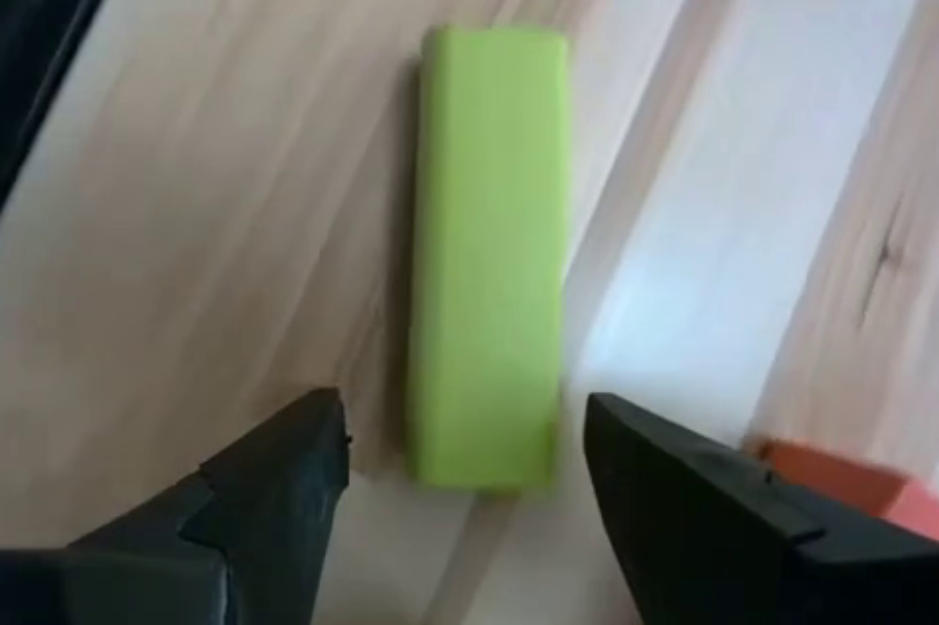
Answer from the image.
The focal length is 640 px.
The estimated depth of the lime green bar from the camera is 10.4 cm.
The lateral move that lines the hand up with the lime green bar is 0.3 cm right.
